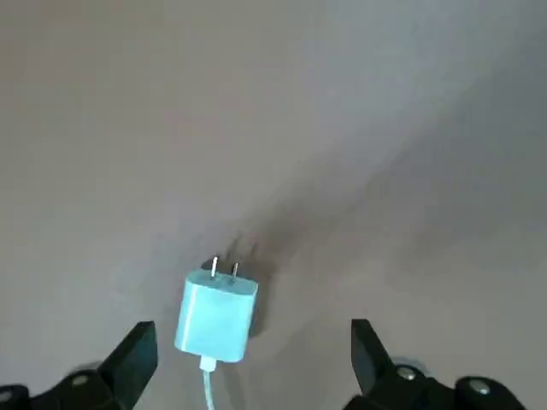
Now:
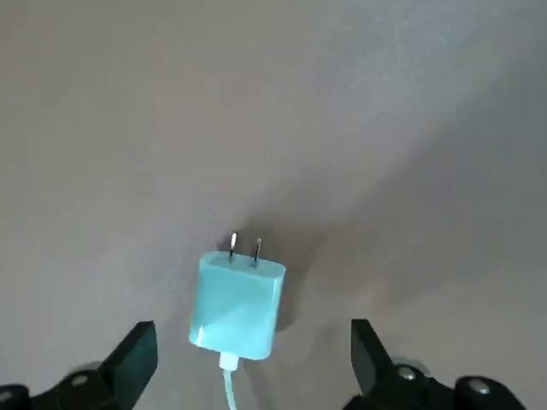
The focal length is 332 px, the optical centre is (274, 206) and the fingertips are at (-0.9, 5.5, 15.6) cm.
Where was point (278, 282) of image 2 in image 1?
[251, 299]
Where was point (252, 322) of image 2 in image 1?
[228, 332]
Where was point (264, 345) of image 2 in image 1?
[238, 350]
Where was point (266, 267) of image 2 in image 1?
[241, 285]
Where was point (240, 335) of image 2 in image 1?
[218, 342]
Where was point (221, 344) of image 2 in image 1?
[202, 349]
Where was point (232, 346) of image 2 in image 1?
[212, 351]
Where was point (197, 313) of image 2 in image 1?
[182, 323]
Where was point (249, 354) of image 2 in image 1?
[226, 358]
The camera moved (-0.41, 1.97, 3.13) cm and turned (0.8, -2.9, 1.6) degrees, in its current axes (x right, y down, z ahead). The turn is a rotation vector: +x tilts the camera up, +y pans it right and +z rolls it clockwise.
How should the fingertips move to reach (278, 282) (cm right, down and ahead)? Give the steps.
In image 1: (251, 299)
Lens distortion: small
Corrected for the turn = (251, 299) rotated by (-0.8, 2.9, -1.6) degrees = (270, 304)
Parallax in y = 304 - 282 = 22 px
Pixels from centre = 304 - 206 = 98 px
Depth = (focal length × move down - pixels from centre × move ahead) / parallax = (332 × 1.97 - 98 × 3.13) / 22 = (654.04 - 306.74) / 22 = 347.3 / 22 = 15.8 cm
Right of the camera = (x - centre x) × depth / focal length = (278 - 274) × 15.8 / 332 = 0.2 cm
Down from the camera = (y - centre y) × depth / focal length = (282 - 206) × 15.8 / 332 = 3.6 cm
Offset = (right, down, depth) - fingertips = (0.2, 3.6, 15.8) - (-0.9, 5.5, 15.6) = (1.1, -1.9, 0.2) cm
Between the fingers? maybe
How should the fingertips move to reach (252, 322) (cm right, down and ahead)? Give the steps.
In image 1: (228, 332)
Lens distortion: small
Corrected for the turn = (228, 332) rotated by (-0.8, 2.9, -1.6) degrees = (248, 338)
Parallax in y = 338 - 322 = 16 px
Pixels from centre = 338 - 206 = 132 px
Depth = (focal length × move down - pixels from centre × move ahead) / parallax = (332 × 1.97 - 132 × 3.13) / 16 = (654.04 - 413.16) / 16 = 240.88 / 16 = 15.1 cm
Right of the camera = (x - centre x) × depth / focal length = (252 - 274) × 15.1 / 332 = -1.0 cm
Down from the camera = (y - centre y) × depth / focal length = (322 - 206) × 15.1 / 332 = 5.3 cm
Offset = (right, down, depth) - fingertips = (-1.0, 5.3, 15.1) - (-0.9, 5.5, 15.6) = (-0.1, -0.2, -0.5) cm
Between the fingers? yes
